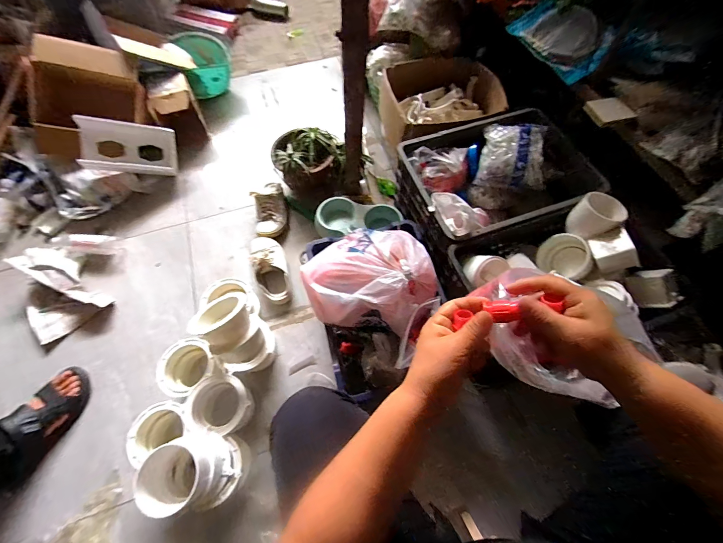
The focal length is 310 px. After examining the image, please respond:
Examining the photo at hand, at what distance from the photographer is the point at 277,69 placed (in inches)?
61.00

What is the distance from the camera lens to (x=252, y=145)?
1336 mm

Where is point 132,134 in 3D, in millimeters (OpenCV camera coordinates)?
(-842, -502, 1131)

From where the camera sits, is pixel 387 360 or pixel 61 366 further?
pixel 61 366

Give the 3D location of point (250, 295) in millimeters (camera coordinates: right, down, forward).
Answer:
(-320, 70, 883)

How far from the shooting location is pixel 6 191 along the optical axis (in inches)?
44.25

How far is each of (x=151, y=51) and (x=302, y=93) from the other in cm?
59.6

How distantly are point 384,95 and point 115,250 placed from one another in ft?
3.468

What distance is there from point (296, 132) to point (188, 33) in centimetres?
102.1

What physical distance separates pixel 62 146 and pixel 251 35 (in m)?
1.180

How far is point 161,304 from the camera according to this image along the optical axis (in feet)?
3.176

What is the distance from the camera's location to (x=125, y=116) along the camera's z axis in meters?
1.208

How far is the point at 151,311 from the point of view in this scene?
0.954 meters

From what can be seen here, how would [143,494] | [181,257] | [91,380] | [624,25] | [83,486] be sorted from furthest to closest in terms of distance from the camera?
[181,257]
[91,380]
[83,486]
[624,25]
[143,494]

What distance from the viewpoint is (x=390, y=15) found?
111.3 centimetres

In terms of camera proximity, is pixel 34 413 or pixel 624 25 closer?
pixel 624 25

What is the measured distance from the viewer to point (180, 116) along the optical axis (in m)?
1.198

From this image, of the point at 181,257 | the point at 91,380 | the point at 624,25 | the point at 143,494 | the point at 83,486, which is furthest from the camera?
the point at 181,257

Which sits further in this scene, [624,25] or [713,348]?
[713,348]

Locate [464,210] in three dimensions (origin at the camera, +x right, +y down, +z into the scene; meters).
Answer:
(0.258, -0.152, 0.772)

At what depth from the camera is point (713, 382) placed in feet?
2.217

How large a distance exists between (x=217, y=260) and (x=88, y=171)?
585mm

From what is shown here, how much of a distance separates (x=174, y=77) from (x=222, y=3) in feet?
3.180
